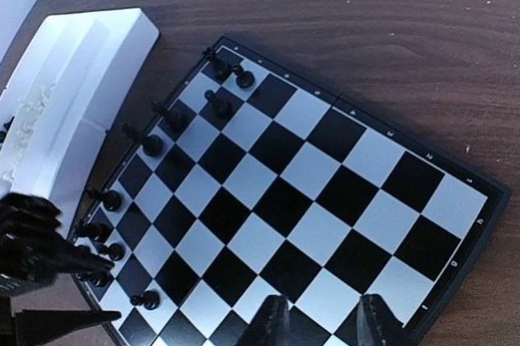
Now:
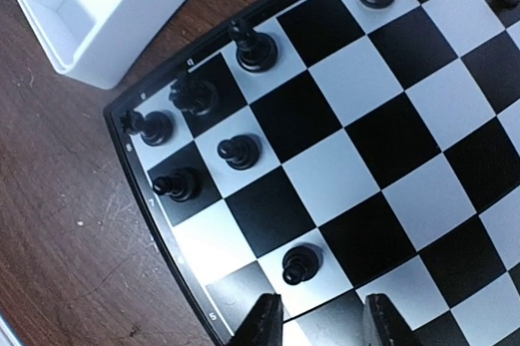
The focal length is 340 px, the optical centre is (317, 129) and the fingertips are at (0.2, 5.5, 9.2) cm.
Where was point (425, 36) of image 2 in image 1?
[179, 159]
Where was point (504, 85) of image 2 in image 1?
[224, 165]
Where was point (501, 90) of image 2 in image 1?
[223, 169]
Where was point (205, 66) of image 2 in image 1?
[96, 215]
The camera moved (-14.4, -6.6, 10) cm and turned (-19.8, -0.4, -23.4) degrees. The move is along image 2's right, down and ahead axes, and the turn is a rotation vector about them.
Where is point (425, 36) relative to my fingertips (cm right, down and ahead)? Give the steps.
In image 1: (179, 159)
Lens distortion: too large to triangulate
Estimated depth: about 14.8 cm
Right of the camera: about 5.0 cm
Down from the camera: about -4.3 cm
From the fingertips = (right, down, depth) - fingertips = (5.0, -4.3, 14.8) - (0.2, 5.5, 9.2) = (4.8, -9.8, 5.6) cm
Would closing now pinch that exact spot? no
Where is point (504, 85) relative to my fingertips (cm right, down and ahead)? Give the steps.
In image 1: (224, 165)
Lens distortion: too large to triangulate
Estimated depth: about 14.1 cm
Right of the camera: about 8.7 cm
Down from the camera: about -2.1 cm
From the fingertips = (right, down, depth) - fingertips = (8.7, -2.1, 14.1) - (0.2, 5.5, 9.2) = (8.5, -7.6, 4.9) cm
Would closing now pinch that exact spot? no
